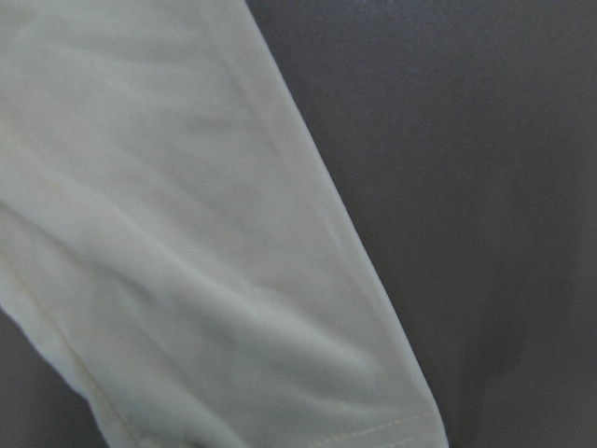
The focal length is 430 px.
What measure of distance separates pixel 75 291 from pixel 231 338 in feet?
0.171

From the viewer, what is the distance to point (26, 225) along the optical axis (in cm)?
13.4

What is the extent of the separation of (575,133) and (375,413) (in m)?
0.115

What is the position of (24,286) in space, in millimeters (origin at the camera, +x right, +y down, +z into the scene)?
(-87, 20, 136)

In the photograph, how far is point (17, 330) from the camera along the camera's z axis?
0.454 ft

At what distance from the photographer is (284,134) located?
0.445ft

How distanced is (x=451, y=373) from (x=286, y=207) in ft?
0.267

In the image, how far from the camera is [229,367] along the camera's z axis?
0.470 feet

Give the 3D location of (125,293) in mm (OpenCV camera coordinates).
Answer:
(-56, 23, 138)

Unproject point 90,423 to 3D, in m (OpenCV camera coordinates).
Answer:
(-0.069, 0.067, 0.143)

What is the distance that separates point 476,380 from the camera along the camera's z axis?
0.492ft

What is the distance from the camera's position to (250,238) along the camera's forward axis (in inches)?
5.47

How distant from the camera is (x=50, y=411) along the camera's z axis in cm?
14.2

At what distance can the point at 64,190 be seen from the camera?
0.134m

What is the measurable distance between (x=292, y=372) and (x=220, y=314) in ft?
0.103

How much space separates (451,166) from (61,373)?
144 mm

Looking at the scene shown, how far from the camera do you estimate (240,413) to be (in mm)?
145

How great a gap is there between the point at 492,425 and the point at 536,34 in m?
0.133
